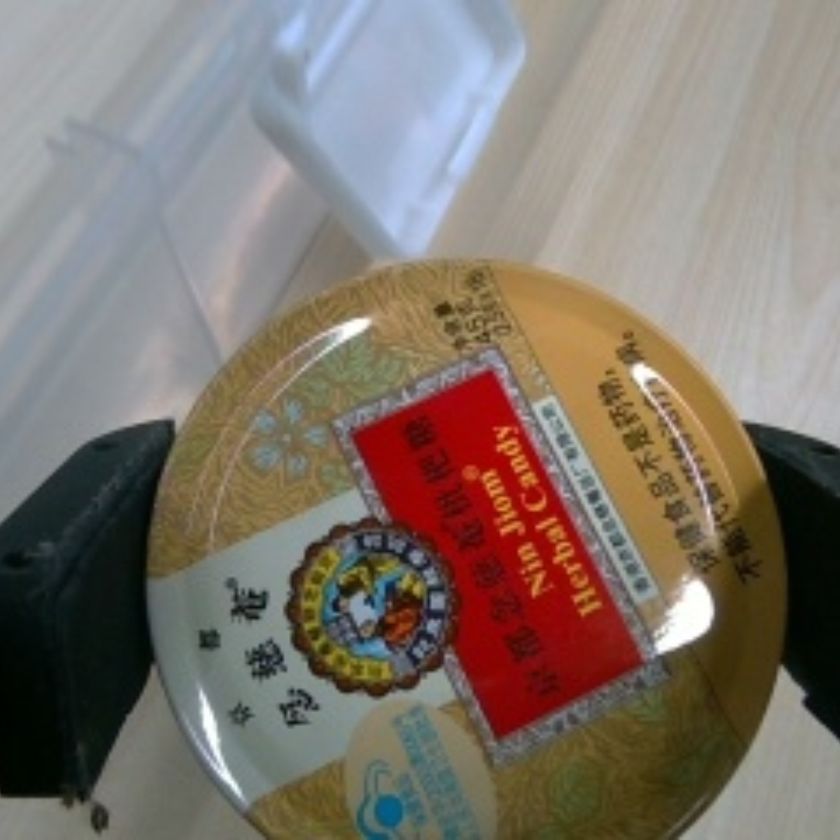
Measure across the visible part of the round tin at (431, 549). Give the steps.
Actual span ≈ 6.4 cm
Endpoints: (152, 549), (778, 549)
Span in the image = 778 - 152 = 626 px
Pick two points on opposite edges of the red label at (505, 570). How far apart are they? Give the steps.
Actual span ≈ 3.3 cm
Endpoints: (420, 399), (572, 703)
Span in the image = √((572 - 420)² + (703 - 399)²) = 340 px
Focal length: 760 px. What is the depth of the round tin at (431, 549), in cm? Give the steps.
Depth = focal length × actual span / span in the image = 760 × 6.4 / 626 = 7.8 cm
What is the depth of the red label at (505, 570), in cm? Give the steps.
Depth = focal length × actual span / span in the image = 760 × 3.3 / 340 = 7.4 cm
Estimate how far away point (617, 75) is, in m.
0.25
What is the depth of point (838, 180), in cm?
24.0
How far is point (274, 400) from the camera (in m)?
0.08
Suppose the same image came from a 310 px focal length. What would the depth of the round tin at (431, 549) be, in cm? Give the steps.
Depth = focal length × actual span / span in the image = 310 × 6.4 / 626 = 3.2 cm
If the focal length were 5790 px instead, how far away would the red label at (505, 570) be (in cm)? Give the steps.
Depth = focal length × actual span / span in the image = 5790 × 3.3 / 340 = 56.2 cm
